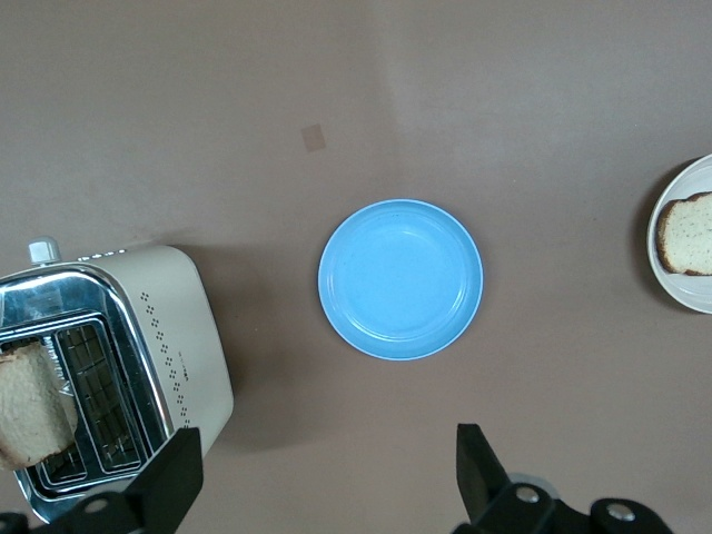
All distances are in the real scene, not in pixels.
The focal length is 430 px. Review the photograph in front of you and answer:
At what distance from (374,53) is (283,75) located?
0.363 feet

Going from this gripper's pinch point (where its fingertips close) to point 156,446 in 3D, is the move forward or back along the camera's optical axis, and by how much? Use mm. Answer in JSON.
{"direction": "forward", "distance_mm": 228}

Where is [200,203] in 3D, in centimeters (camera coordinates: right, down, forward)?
(-19.7, -8.5, 53.4)

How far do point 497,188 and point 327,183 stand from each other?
0.209 meters

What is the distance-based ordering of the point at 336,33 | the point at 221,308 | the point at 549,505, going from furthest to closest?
the point at 221,308 → the point at 336,33 → the point at 549,505

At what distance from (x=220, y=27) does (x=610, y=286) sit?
1.876 ft

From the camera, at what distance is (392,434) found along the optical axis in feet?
1.905

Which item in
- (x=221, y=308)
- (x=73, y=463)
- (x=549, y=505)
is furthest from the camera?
(x=221, y=308)

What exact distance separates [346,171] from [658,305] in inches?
16.98

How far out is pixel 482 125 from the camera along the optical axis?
51.5 centimetres

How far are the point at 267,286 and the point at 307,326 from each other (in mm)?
73

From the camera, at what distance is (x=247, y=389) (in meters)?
0.573

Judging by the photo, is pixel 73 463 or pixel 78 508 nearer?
pixel 78 508

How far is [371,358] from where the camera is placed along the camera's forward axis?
564 mm

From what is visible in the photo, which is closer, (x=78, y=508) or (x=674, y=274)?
(x=78, y=508)

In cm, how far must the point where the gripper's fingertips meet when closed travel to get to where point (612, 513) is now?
9.7

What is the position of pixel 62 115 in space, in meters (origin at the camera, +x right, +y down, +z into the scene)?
(-0.361, -0.190, 0.519)

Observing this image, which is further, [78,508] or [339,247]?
[339,247]

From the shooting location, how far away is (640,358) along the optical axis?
0.558 metres

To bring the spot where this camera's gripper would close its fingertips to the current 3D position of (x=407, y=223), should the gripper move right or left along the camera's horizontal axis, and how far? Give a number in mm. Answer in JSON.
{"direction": "right", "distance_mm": 69}

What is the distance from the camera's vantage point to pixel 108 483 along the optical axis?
0.399 meters

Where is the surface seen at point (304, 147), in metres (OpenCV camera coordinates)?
(-0.067, -0.151, 0.522)

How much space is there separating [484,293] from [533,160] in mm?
172

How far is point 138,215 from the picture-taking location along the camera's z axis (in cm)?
53.7

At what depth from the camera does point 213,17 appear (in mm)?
500

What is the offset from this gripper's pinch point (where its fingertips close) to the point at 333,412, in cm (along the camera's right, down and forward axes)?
(-2.5, 12.6, 41.2)

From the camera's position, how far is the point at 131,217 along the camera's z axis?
538mm
